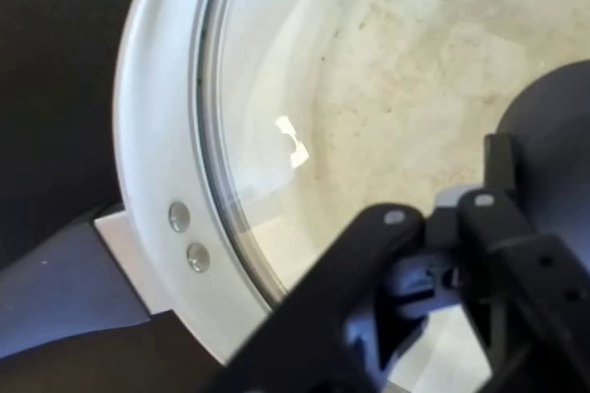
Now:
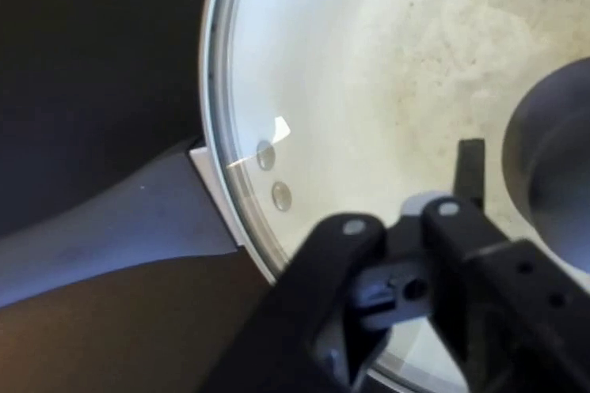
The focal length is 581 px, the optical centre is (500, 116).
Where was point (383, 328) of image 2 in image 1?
on the gripper
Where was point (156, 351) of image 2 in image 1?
out of view
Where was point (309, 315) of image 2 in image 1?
on the gripper
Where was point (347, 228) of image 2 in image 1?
on the gripper
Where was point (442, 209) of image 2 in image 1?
on the gripper
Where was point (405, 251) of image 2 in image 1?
on the gripper
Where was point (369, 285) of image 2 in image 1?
on the gripper
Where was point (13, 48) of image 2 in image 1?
out of view
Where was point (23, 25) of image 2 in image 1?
out of view
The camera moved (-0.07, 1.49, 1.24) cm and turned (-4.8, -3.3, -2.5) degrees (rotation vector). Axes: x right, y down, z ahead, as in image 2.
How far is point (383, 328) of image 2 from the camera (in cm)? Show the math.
In image 1: it moves with the camera, so can't triangulate
Depth ≈ 11.7 cm
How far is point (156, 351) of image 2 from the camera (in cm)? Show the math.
In image 1: out of view, so can't triangulate
Depth ≈ 32.6 cm
